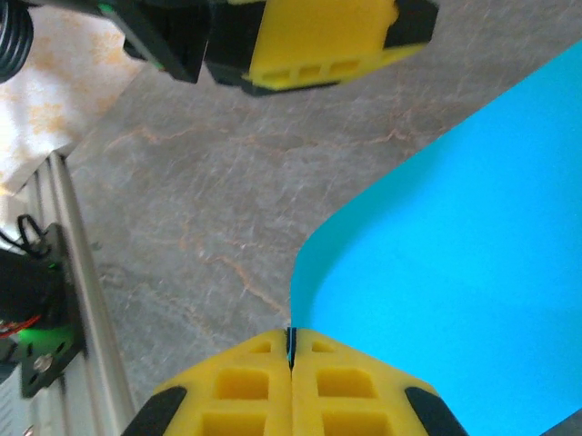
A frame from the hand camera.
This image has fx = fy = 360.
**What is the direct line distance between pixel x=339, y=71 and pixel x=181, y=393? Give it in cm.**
10.8cm

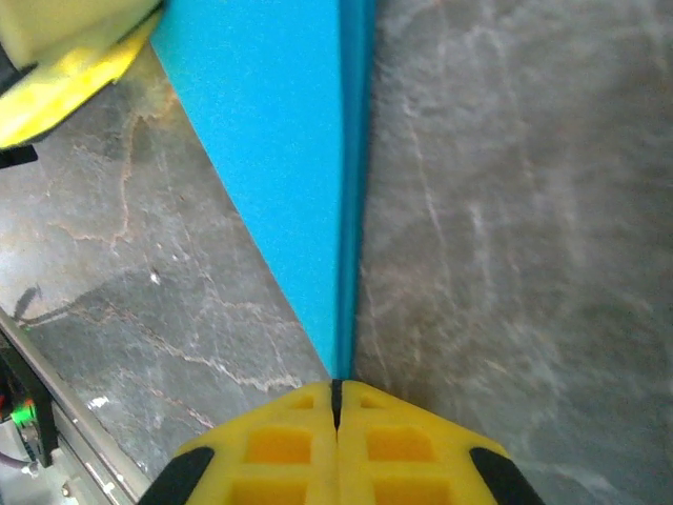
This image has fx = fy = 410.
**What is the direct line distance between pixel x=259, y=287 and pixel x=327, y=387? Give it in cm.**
3.4cm

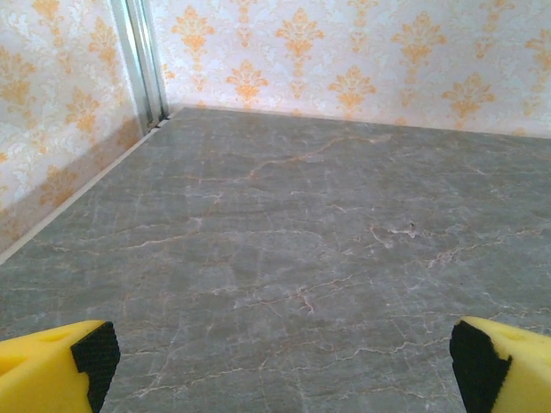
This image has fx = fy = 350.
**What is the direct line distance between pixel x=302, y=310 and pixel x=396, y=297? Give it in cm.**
6.3cm

